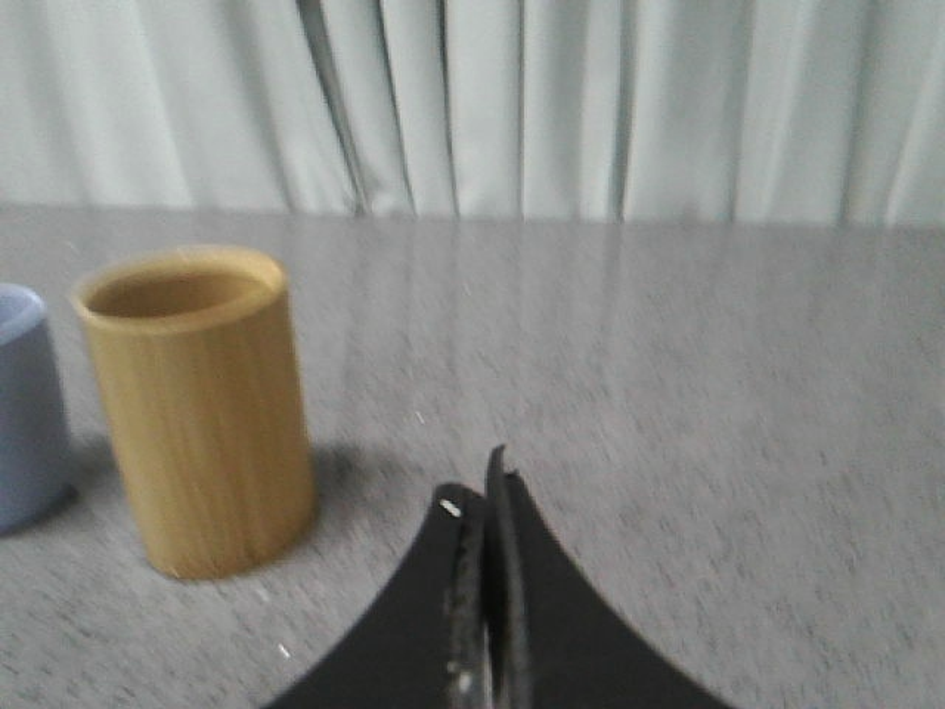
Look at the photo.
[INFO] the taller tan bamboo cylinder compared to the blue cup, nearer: the taller tan bamboo cylinder
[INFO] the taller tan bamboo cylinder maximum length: 0.145m
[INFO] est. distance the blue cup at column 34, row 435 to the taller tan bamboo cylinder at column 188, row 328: 0.140m
